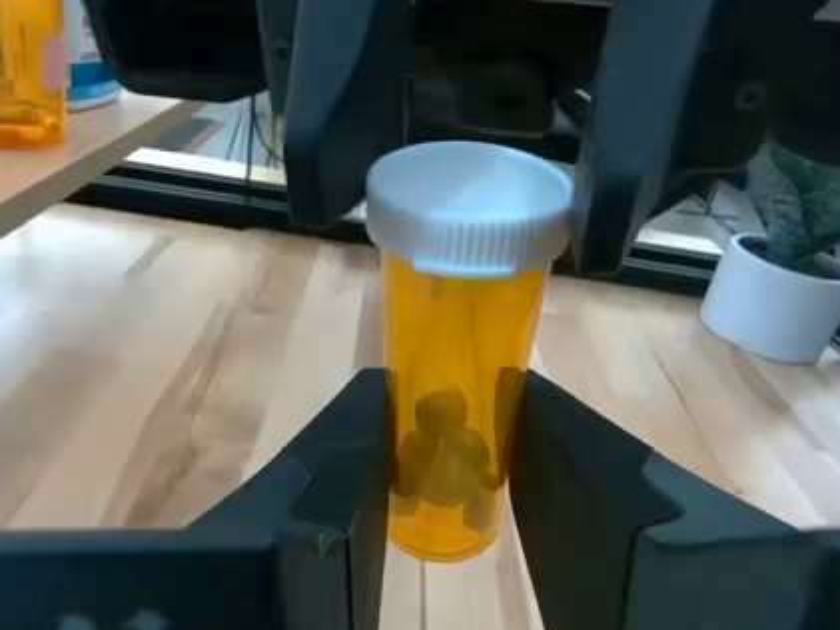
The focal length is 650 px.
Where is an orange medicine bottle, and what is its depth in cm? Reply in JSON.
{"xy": [465, 369], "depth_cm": 8.3}
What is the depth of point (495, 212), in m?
0.073
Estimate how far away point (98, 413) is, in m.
0.337
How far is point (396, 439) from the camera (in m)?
0.092
